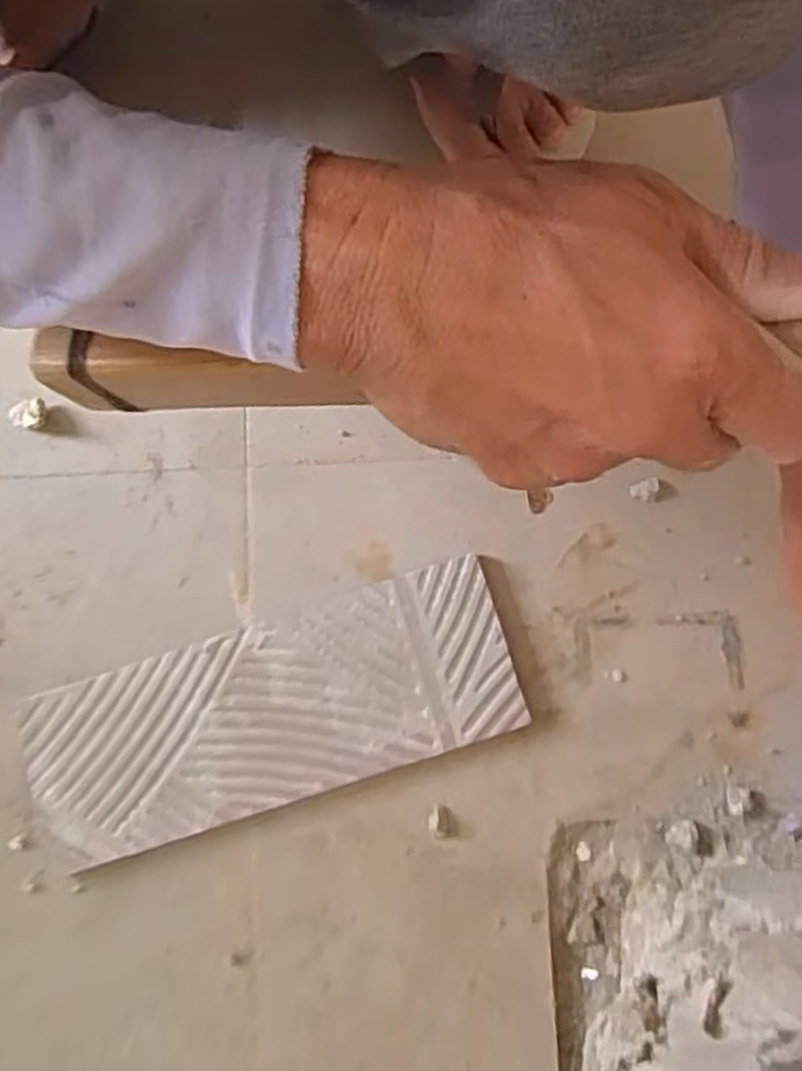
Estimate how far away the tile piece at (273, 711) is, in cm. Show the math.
Edges: (29, 795), (508, 637)
Real span ≈ 27.1 cm
Span in the image = √((508 - 29)² + (795 - 637)²) = 504 px
Focal length ≈ 850 px
Distance = focal length × real span / span in the image = 850 × 27.1 / 504 = 45.7 cm
